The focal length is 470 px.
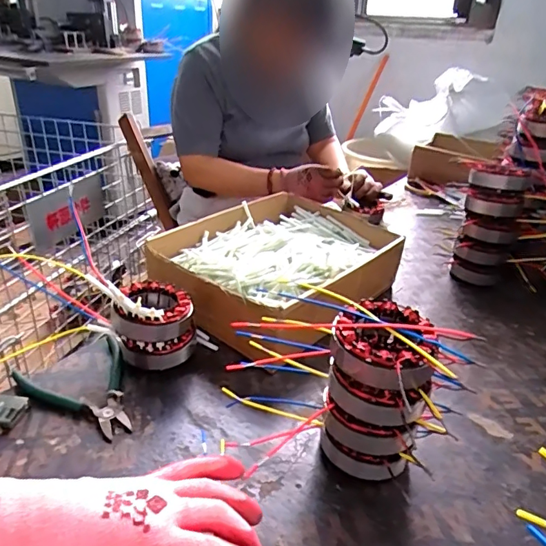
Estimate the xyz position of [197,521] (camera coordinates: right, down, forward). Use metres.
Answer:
(-0.051, 0.168, 0.316)

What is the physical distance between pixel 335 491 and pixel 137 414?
0.695 ft

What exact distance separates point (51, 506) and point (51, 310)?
92.2 centimetres

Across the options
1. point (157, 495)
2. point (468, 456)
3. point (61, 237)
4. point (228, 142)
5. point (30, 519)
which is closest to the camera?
point (30, 519)

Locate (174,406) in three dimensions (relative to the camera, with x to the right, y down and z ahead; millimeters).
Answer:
(-105, 142, 501)

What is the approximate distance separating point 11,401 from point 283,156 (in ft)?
2.738

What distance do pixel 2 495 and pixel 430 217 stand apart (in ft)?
3.062

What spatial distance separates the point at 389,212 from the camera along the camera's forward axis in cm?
102.3

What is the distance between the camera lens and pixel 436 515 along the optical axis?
1.344 ft

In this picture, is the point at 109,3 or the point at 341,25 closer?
the point at 341,25

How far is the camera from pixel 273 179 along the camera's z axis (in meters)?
0.985

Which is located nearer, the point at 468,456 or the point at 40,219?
the point at 468,456

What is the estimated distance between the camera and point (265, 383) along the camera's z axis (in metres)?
0.540

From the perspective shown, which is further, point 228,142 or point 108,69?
point 108,69

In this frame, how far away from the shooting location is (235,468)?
0.369m

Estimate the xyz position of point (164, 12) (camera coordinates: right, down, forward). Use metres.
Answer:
(-0.423, -1.012, 1.824)

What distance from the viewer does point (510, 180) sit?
0.716 metres

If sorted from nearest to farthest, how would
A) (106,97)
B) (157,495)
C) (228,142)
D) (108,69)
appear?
(157,495)
(228,142)
(108,69)
(106,97)

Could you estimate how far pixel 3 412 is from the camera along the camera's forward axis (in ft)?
1.522

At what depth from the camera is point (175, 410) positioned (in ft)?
1.629

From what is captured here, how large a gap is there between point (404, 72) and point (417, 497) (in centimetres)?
175.0

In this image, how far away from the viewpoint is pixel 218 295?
1.938 ft

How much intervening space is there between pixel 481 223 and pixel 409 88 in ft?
4.343
